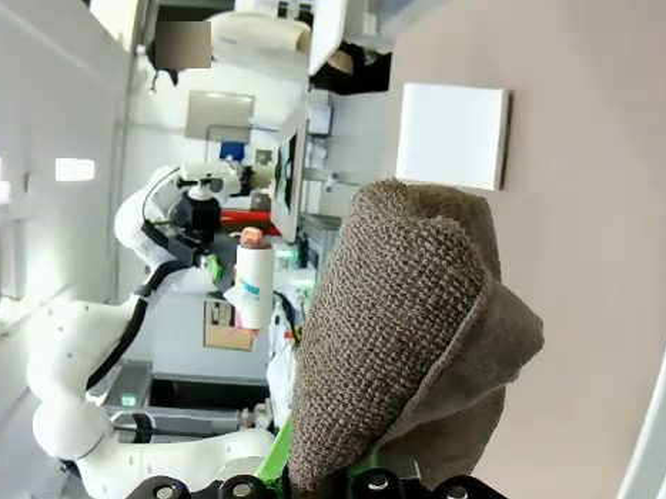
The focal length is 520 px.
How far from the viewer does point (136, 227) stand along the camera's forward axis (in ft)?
2.733

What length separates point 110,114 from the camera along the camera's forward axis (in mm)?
4980

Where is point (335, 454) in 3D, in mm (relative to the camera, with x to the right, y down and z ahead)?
(1, 42, 103)

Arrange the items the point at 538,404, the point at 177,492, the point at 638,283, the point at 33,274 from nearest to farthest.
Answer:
1. the point at 177,492
2. the point at 638,283
3. the point at 538,404
4. the point at 33,274

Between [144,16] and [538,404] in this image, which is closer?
[538,404]

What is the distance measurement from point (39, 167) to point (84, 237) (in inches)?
52.59

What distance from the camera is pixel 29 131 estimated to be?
3021mm

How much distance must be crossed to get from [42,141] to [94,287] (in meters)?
1.923

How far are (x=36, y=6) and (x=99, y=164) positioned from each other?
2.150 meters

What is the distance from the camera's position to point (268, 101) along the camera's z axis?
5.699m

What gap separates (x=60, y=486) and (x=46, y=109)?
301.5cm

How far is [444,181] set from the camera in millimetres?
552

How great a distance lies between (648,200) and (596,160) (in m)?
0.071

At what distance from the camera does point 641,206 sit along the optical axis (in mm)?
324

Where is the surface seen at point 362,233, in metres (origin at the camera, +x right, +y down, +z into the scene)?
(0.006, -0.003, 0.107)

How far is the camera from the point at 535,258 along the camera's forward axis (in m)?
0.458

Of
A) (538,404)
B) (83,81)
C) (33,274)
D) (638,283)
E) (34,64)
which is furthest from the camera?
(83,81)

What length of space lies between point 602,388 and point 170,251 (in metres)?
0.664

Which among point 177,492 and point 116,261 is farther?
point 116,261

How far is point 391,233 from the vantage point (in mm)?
103

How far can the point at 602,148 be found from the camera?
1.212 feet

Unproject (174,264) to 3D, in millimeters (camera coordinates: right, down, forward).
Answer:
(-272, 25, 872)
